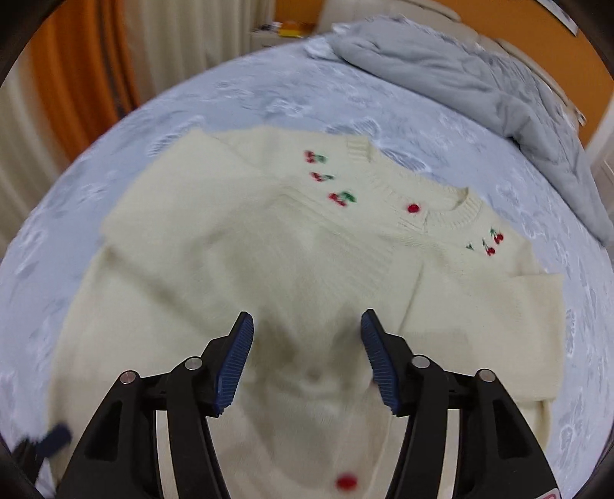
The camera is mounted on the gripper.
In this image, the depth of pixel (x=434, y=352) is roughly 15.0 cm.
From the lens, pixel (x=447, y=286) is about 18.0 cm away.
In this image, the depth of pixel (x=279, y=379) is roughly 13.7 cm.
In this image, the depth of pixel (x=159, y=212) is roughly 17.5 cm.
